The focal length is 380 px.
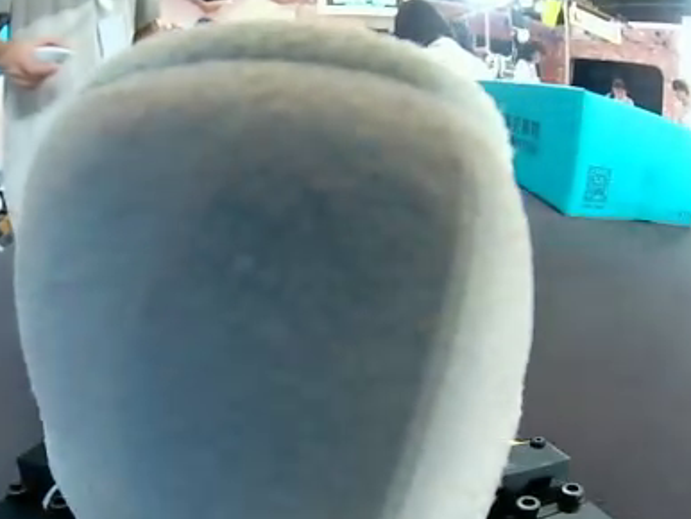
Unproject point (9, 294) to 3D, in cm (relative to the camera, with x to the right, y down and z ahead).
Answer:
(-27.1, 2.3, 21.6)

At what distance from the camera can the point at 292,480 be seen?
36 millimetres

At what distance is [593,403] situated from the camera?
0.461ft

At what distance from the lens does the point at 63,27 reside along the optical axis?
508 millimetres

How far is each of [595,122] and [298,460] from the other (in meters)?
0.431

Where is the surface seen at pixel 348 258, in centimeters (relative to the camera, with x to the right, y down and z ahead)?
(0.0, 0.0, 3.7)

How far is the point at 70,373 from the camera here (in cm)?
3.5

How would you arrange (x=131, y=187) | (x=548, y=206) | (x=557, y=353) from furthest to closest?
(x=548, y=206), (x=557, y=353), (x=131, y=187)

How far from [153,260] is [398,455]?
34 mm

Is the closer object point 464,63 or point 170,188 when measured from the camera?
point 170,188

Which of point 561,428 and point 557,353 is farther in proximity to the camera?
point 557,353

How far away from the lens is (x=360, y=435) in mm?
37

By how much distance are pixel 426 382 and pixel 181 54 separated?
4.8 cm

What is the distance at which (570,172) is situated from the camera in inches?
14.02

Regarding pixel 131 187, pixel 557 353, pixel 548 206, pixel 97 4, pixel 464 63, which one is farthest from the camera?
pixel 464 63

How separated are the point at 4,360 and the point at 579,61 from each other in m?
6.331

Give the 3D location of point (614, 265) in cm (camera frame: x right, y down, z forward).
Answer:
(23.6, 0.0, 26.8)

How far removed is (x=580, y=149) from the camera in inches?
13.18

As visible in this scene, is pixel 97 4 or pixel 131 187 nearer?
pixel 131 187

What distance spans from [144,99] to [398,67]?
0.030 m

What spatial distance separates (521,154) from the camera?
0.453 m

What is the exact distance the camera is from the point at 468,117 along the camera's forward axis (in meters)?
0.043

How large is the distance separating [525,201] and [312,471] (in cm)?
44.3
